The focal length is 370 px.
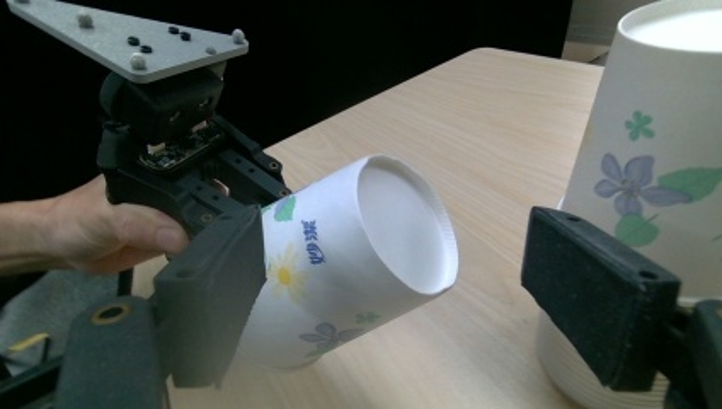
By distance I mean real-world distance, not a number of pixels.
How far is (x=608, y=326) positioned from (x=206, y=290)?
0.238 ft

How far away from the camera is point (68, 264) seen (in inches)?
9.24

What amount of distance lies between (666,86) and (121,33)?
0.672 feet

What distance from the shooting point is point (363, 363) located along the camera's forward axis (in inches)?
9.42

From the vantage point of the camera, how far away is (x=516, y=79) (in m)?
0.503

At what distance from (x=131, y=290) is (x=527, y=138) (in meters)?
0.420

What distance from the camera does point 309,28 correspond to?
2.564ft

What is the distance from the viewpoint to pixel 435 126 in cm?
45.4

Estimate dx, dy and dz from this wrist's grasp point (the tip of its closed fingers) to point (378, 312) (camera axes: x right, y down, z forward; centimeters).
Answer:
(-0.2, 3.4, 2.7)

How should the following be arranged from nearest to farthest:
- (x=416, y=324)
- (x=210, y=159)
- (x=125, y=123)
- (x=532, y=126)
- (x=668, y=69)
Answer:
(x=668, y=69), (x=125, y=123), (x=210, y=159), (x=416, y=324), (x=532, y=126)

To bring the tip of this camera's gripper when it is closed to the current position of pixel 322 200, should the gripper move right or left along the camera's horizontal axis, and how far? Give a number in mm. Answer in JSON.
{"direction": "left", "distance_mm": 22}

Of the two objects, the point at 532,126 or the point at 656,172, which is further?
the point at 532,126

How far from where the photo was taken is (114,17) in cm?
16.8

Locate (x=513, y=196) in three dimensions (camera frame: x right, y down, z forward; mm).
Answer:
(135, -6, 326)

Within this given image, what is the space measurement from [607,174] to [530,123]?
0.319 m

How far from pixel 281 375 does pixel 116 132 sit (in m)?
0.177

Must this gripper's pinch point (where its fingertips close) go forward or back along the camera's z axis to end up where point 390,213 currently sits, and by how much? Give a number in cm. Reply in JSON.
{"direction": "forward", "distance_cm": 3.3}

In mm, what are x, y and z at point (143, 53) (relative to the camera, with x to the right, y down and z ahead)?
(-95, -66, 161)

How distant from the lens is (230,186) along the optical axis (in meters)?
0.217

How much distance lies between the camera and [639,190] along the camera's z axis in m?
0.113

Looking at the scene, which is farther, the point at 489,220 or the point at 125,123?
the point at 489,220

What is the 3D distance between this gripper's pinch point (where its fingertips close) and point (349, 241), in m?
0.019

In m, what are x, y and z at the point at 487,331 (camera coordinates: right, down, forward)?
(0.081, 0.081, 0.236)

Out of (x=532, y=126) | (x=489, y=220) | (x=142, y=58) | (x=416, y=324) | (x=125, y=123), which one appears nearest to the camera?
(x=142, y=58)

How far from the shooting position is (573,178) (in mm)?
138

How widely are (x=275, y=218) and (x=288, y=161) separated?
34.1 centimetres

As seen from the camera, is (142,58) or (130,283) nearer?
(142,58)
